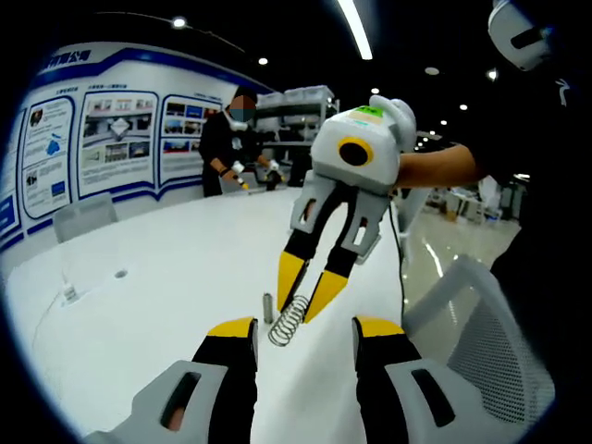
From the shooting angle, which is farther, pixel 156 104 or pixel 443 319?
pixel 156 104

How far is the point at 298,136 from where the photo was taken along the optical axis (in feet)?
7.767

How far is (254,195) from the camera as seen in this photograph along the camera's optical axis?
135.4 cm

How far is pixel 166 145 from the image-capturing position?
5.639 ft

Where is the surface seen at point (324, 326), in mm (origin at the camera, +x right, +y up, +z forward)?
(37, -165, 297)

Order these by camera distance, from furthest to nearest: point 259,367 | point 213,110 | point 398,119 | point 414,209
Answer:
point 213,110 > point 414,209 > point 259,367 > point 398,119

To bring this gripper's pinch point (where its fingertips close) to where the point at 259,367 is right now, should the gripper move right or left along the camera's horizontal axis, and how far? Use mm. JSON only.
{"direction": "left", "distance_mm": 61}

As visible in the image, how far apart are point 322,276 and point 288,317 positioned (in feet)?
0.144

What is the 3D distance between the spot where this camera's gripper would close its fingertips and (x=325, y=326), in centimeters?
21.1

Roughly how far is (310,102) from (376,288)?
236.4cm

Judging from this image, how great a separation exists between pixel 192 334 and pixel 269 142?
247.9 cm

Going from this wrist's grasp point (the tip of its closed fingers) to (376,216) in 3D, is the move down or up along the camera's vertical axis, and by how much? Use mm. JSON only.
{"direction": "up", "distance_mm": 67}

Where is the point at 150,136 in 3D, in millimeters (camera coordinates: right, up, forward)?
(-1651, 985, 1488)

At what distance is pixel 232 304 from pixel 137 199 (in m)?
2.105

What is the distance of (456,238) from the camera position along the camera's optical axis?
2920mm

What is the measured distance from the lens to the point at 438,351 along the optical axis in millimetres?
190

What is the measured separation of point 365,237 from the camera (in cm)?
15.9

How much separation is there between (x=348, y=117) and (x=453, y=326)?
0.302 metres

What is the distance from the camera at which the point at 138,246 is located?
47.8 centimetres

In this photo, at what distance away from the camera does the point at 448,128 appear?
3.949 m

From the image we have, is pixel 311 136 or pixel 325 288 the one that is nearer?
pixel 325 288

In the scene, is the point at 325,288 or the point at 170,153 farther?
the point at 170,153

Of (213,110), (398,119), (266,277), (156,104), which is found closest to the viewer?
(398,119)

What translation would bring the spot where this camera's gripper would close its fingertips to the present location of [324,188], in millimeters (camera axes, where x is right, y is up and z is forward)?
(17, 94, 63)

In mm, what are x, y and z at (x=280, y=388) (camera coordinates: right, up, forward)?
(-27, -200, 183)

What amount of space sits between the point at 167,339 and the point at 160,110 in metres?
2.377

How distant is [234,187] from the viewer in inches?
58.91
